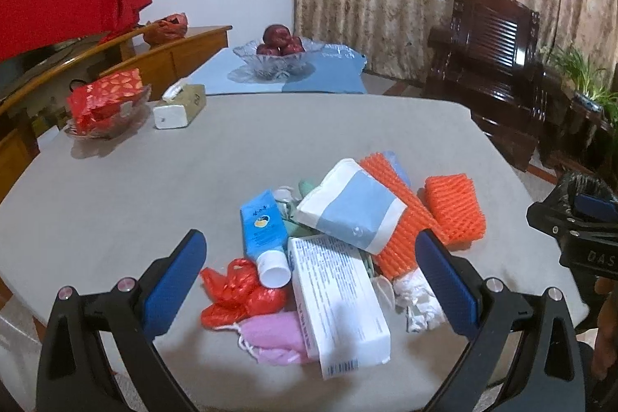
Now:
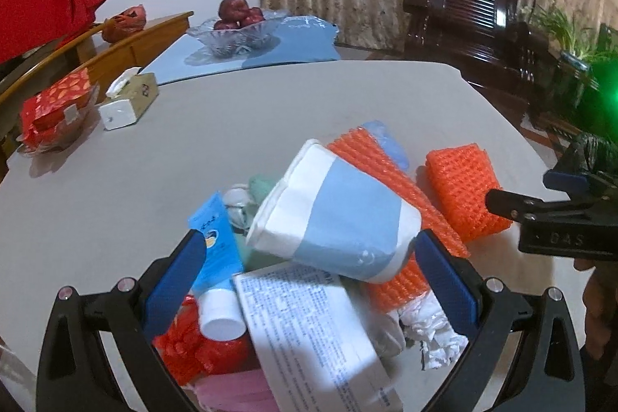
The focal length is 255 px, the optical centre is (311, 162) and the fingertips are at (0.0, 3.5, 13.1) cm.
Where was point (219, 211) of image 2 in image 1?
[270, 203]
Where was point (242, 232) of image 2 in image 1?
[286, 219]
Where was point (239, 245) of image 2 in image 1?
[286, 225]
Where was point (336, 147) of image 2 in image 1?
[361, 164]
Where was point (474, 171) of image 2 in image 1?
[459, 194]
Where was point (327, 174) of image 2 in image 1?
[351, 178]
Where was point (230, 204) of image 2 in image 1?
[278, 200]
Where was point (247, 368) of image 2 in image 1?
[285, 310]
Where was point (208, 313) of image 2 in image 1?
[267, 264]
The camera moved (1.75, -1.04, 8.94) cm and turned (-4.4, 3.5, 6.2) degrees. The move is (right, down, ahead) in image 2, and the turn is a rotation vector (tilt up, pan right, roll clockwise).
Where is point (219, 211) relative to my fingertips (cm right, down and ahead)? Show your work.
Same point in image 1: (270, 203)
Lens distortion: too large to triangulate
Depth: about 20.3 cm
Right of the camera: about -7.8 cm
Down from the camera: about 4.2 cm
From the fingertips = (right, down, depth) - fingertips = (-7.8, 4.2, 20.3) - (0.0, 3.5, 13.1) = (-7.8, 0.7, 7.2) cm
Would the fingertips close on that exact spot? no
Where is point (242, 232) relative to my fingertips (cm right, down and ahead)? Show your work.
Same point in image 1: (286, 219)
Lens distortion: too large to triangulate
Depth: about 19.0 cm
Right of the camera: about -5.5 cm
Down from the camera: about 5.5 cm
From the fingertips = (right, down, depth) - fingertips = (-5.5, 5.5, 19.0) - (0.0, 3.5, 13.1) = (-5.5, 2.0, 5.9) cm
Would the fingertips close on that exact spot? no
